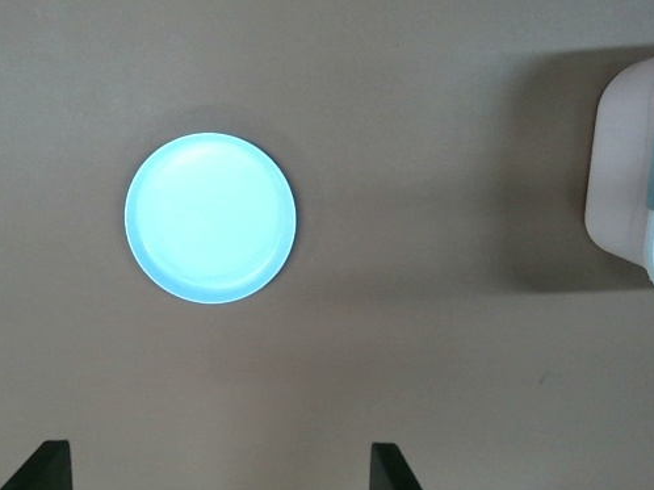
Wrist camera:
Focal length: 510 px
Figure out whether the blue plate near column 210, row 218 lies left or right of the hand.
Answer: Left
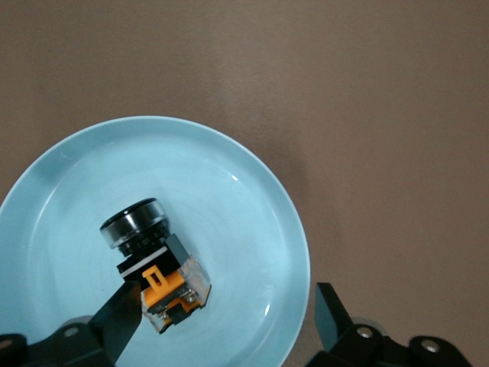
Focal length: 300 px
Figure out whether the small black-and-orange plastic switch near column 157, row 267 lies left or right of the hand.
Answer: Left
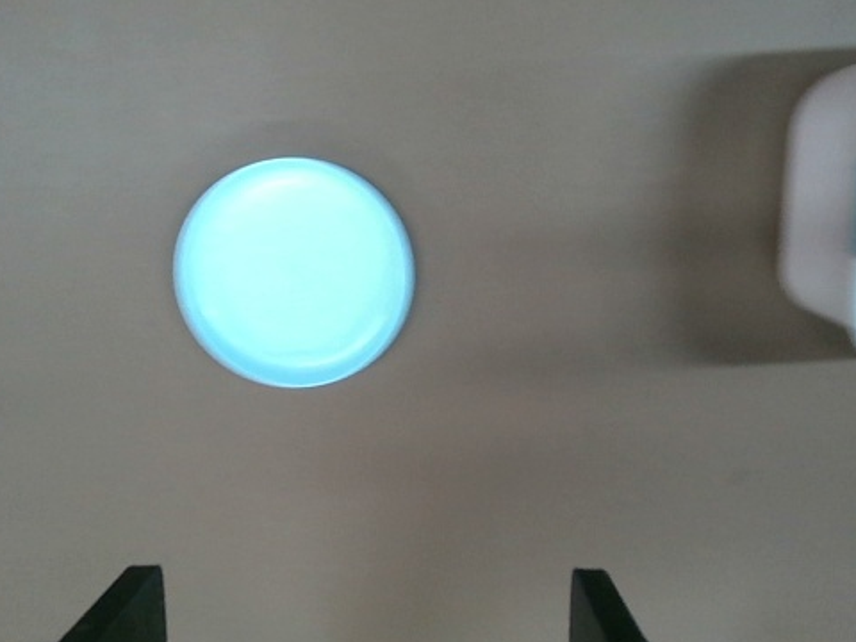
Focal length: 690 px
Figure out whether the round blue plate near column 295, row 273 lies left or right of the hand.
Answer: Left
